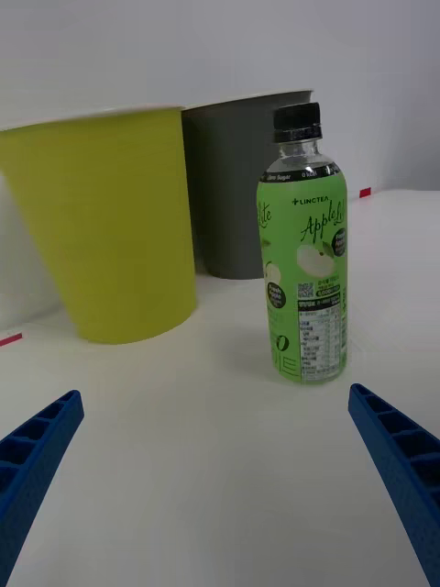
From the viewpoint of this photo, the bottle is 232 mm away.
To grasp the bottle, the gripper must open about 61 mm.
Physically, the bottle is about 203 mm in length.
